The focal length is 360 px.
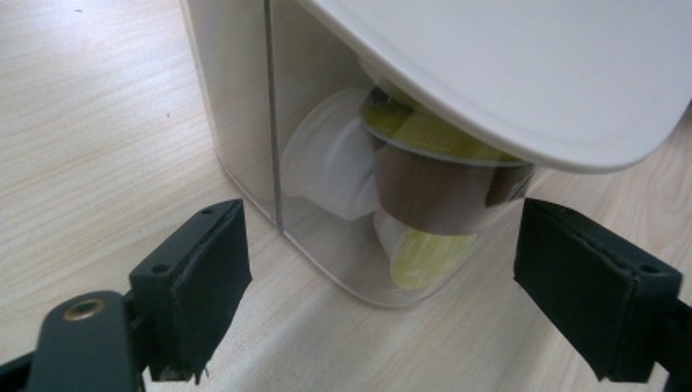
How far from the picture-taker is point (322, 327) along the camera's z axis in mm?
152

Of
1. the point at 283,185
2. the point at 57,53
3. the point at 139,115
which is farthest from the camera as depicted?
the point at 57,53

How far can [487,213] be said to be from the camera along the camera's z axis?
9.7 cm

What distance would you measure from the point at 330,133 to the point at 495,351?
0.394ft

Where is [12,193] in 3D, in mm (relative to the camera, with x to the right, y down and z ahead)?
(-159, -1, 168)

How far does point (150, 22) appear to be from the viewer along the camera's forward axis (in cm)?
26.9

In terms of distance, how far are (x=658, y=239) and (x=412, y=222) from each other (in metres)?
0.199

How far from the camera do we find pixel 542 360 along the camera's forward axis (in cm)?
15.7

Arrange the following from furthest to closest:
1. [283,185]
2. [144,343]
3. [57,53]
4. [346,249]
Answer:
[57,53]
[346,249]
[283,185]
[144,343]

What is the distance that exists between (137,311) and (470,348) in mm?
139

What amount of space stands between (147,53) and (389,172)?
22.7 centimetres

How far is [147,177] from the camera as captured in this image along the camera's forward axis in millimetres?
184

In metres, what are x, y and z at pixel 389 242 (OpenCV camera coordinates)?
(0.018, 0.019, 0.147)

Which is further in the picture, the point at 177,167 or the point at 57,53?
the point at 57,53

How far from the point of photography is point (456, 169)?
3.47 inches

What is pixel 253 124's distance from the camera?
130 millimetres

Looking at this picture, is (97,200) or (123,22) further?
(123,22)

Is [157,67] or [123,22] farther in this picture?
[123,22]

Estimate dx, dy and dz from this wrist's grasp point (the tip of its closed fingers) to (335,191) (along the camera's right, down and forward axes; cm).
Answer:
(-1.4, -0.9, 1.8)

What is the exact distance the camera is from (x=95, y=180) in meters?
0.178

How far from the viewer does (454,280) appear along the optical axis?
17.5cm

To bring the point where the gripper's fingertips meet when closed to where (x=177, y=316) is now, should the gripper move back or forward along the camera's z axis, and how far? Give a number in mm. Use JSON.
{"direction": "back", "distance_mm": 50}

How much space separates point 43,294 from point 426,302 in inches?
6.43

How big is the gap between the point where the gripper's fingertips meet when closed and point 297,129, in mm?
41

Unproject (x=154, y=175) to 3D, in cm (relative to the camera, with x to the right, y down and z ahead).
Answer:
(-10.1, -1.1, 18.5)

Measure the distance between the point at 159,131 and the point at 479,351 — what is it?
204 millimetres

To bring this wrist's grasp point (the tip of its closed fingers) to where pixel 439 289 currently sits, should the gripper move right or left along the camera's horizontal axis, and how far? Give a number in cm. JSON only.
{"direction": "right", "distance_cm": 3.5}
